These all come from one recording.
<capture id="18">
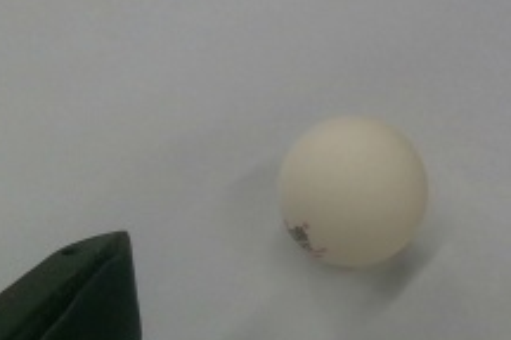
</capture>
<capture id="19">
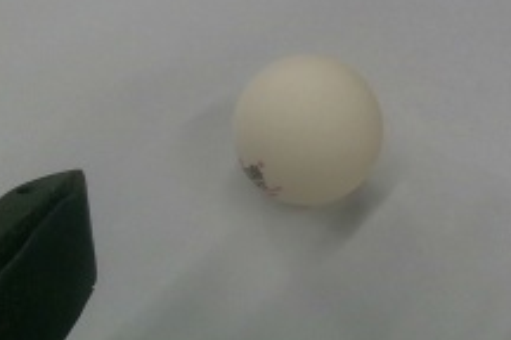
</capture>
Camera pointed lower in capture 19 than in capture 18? yes
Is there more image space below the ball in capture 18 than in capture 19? no
